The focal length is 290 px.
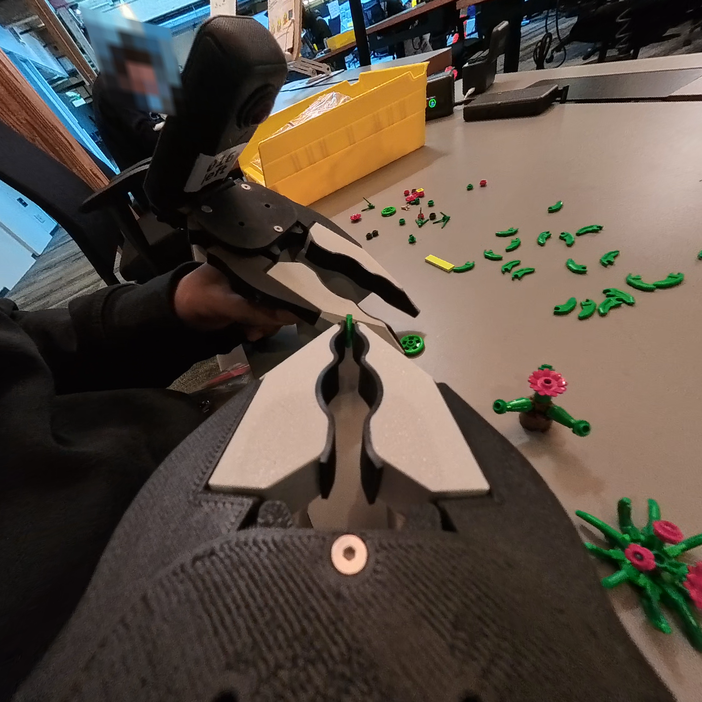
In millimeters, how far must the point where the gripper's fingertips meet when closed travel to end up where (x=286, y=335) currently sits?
144

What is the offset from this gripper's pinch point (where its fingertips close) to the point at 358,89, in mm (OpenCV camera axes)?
(14, -494, 420)

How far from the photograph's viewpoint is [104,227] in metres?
1.015

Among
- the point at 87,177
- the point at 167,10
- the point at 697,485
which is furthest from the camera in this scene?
the point at 167,10

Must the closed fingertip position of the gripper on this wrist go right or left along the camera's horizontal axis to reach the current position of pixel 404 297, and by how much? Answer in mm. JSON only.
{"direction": "right", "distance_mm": 39}

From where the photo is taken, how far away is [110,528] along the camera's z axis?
14.4 cm

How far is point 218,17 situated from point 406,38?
2.985 meters

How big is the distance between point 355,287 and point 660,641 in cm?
22.3

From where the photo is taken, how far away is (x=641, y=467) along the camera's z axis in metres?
0.136

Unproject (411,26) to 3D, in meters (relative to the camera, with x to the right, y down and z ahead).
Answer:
(0.424, -2.289, 2.075)

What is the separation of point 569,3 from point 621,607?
230.3cm

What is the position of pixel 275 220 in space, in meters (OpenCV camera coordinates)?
(-0.050, -0.086, 0.195)

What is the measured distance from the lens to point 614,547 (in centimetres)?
11.9

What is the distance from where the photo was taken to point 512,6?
1585mm

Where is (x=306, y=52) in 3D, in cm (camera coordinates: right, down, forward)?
(-53.8, -364.8, 359.9)

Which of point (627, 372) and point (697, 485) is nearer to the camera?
point (697, 485)

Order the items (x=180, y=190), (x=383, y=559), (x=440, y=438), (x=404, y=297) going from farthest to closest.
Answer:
(x=404, y=297)
(x=180, y=190)
(x=440, y=438)
(x=383, y=559)

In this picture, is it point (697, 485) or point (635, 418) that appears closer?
point (697, 485)

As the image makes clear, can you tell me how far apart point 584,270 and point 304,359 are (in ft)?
0.759

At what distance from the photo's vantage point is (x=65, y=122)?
4.052 metres

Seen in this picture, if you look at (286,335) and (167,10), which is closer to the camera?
(286,335)

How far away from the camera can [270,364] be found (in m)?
0.262

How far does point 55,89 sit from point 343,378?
23.282 ft

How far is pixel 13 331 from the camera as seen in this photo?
0.199m

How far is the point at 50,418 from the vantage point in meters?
0.179

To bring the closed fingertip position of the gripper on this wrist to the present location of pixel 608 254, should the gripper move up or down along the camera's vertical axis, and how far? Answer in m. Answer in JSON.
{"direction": "up", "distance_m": 0.059}

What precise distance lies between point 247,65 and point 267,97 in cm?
2.4
